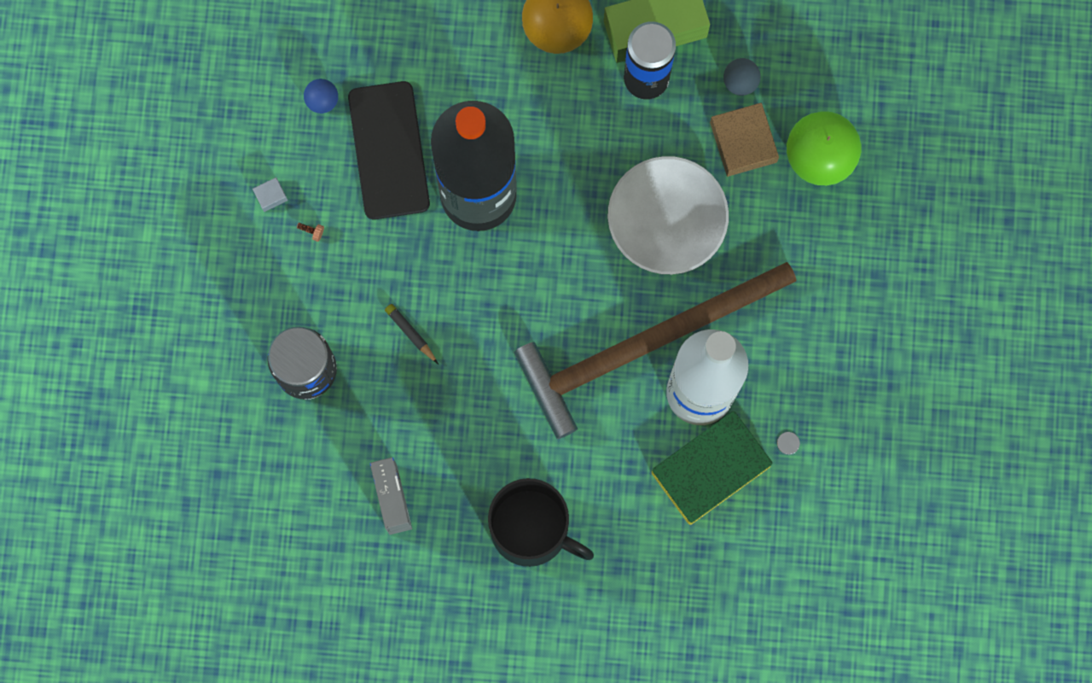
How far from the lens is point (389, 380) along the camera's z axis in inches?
101.77

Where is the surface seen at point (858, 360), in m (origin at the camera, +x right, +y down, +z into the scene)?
(0.355, 0.022, 2.590)

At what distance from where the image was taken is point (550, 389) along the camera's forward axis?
2557 mm

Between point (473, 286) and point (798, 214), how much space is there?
383 millimetres

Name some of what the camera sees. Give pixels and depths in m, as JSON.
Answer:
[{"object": "bottle", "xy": [475, 165], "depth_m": 2.367}, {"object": "bolt", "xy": [312, 230], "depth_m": 2.602}]

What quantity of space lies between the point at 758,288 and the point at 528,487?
13.58 inches

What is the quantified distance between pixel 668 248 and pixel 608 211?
0.272ft

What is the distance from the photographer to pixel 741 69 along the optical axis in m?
2.606

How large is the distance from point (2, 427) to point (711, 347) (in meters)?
0.835

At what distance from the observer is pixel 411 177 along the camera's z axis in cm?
261.8

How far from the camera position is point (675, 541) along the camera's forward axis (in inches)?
100.55

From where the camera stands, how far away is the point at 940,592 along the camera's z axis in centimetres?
254.5

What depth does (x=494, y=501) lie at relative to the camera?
2459 mm

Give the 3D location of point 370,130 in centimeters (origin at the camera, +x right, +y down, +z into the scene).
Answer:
(-20.2, -24.3, 262.7)

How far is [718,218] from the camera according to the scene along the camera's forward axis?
2598 millimetres
